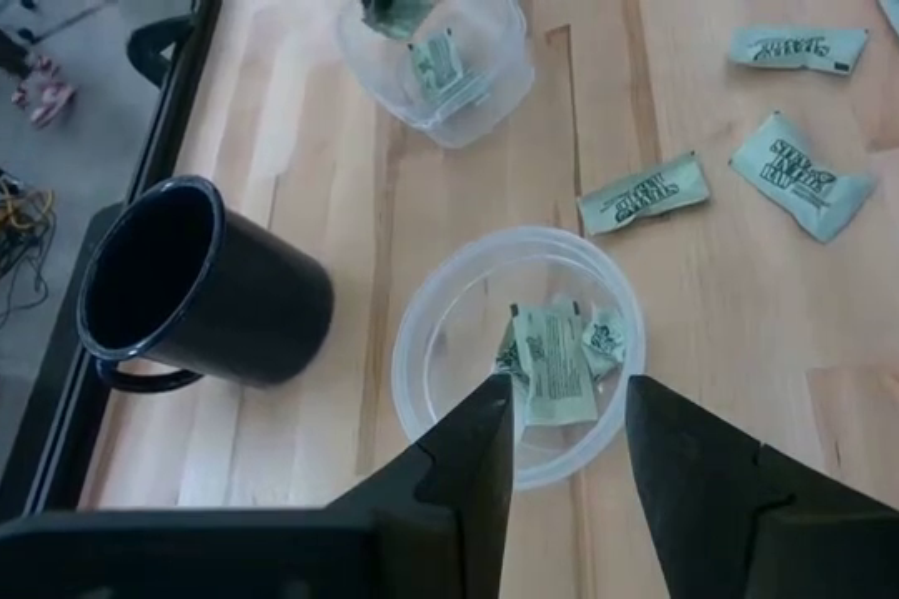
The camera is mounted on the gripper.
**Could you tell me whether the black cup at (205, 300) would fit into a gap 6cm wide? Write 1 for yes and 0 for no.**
0

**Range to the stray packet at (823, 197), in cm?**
~23.0cm

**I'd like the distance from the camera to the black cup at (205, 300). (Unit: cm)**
~25.1cm

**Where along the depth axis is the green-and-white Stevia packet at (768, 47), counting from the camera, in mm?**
~272mm

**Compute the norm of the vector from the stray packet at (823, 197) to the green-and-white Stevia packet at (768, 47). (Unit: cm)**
~9.4cm

